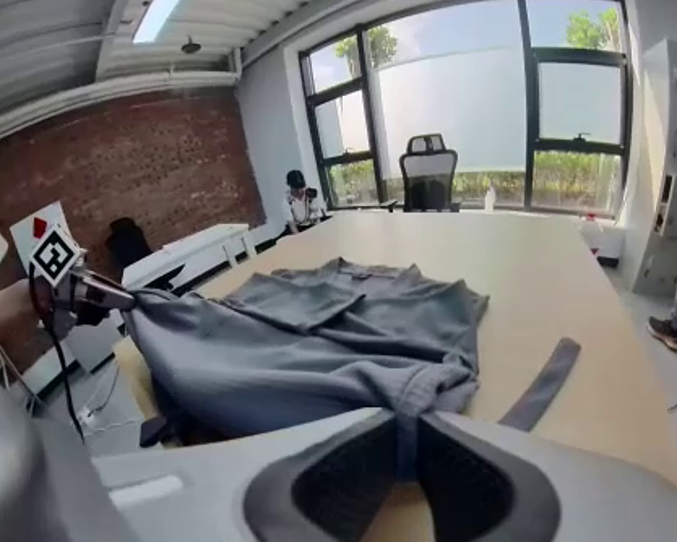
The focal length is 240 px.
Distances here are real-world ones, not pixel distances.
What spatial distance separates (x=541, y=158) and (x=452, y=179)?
0.990 metres

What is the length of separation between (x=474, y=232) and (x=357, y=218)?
544 millimetres

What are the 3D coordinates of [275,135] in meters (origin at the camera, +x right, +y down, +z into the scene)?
(-0.941, -1.862, 3.299)

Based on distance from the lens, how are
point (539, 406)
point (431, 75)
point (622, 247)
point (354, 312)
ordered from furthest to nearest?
point (431, 75) → point (622, 247) → point (354, 312) → point (539, 406)

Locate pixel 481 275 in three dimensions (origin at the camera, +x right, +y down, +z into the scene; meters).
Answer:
(0.274, 0.005, 0.419)

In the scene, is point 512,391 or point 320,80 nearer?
point 512,391

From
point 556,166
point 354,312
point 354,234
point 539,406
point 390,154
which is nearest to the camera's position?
point 539,406

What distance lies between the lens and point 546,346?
0.228 meters

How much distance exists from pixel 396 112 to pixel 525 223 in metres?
2.470

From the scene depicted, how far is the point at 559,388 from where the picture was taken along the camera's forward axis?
0.174 metres

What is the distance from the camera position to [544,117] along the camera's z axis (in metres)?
1.541

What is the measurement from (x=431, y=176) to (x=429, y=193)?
6.30 inches

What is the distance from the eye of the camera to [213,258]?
141.20 inches

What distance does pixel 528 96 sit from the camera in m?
1.535

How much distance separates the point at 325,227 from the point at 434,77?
2.316m

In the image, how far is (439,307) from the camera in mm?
342

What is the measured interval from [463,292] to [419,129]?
2688mm

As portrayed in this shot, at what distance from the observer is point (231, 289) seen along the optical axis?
2.168 feet

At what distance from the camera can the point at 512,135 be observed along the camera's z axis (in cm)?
181.2

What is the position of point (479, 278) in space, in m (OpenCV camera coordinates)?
(0.265, 0.011, 0.411)

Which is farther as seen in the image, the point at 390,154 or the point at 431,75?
the point at 390,154

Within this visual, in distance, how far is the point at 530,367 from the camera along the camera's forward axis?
213 mm

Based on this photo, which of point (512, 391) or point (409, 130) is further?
point (409, 130)
